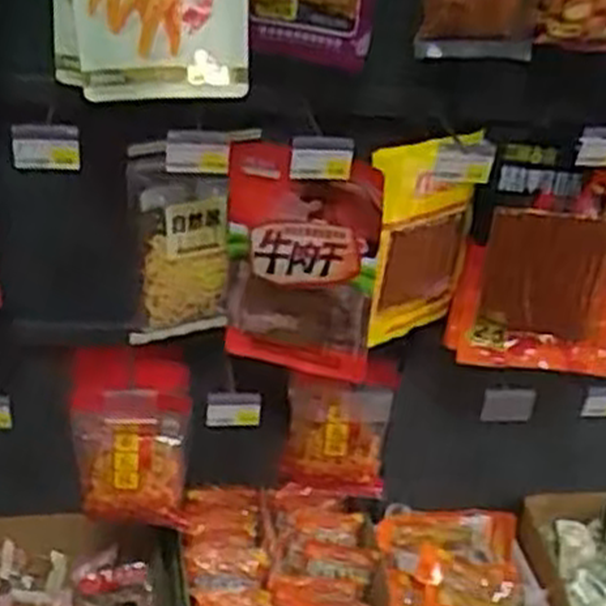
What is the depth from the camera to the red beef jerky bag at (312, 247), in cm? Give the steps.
Opposite edges: (291, 146), (291, 369)
Physical span across the line of sight ~ 24.5 cm
Apparent span = 369 - 146 = 223 px
Focal length ~ 940 px
Distance from the camera = focal length * physical span / apparent span = 940 * 24.5 / 223 = 103.3 cm
